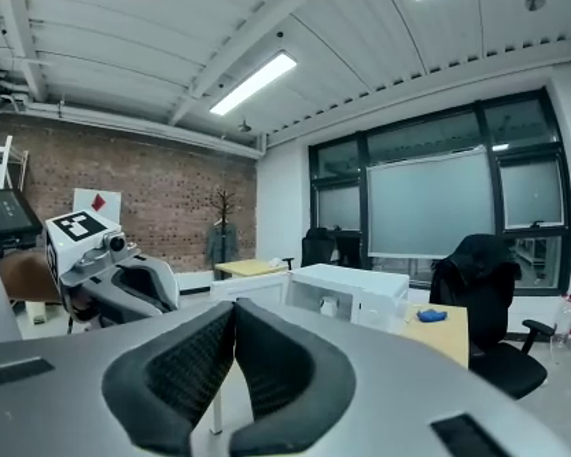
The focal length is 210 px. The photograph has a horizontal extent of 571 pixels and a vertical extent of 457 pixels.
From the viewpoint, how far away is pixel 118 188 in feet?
7.536

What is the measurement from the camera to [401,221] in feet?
9.353

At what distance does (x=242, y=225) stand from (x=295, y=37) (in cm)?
318.5

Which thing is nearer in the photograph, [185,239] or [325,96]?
[325,96]

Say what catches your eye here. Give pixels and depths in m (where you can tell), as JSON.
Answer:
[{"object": "white microwave", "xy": [350, 287], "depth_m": 0.759}, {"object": "black office chair", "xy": [485, 276]}, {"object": "wooden table", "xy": [446, 335]}]

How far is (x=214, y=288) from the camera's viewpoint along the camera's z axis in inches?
27.59

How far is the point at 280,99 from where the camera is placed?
8.522 feet

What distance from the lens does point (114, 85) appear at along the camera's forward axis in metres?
1.650

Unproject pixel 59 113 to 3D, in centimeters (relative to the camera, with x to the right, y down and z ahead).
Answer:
(-272.2, -136.5, 135.8)

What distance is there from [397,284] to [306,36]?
209.9 cm

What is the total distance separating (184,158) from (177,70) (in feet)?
5.052

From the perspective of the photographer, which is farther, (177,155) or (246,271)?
(177,155)

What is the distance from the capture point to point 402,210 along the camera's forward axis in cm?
284.0

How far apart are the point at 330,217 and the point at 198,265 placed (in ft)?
7.840

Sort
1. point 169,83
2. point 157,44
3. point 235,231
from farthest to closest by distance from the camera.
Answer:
1. point 235,231
2. point 169,83
3. point 157,44

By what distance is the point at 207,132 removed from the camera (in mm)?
3401

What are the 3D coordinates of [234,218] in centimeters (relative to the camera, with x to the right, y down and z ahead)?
(-96.1, -17.2, 382.3)

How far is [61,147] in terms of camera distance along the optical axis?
161.0 cm
